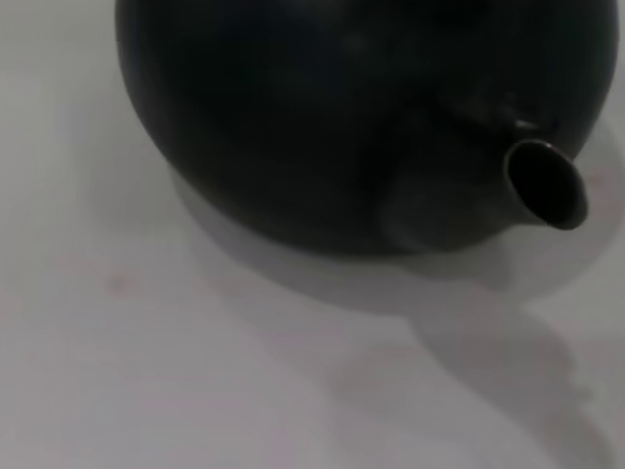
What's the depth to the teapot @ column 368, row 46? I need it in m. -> 0.209 metres.
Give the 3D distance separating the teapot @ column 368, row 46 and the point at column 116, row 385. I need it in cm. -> 10.3 centimetres.
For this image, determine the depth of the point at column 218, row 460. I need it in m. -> 0.228 metres.
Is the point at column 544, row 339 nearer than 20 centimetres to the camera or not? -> No.
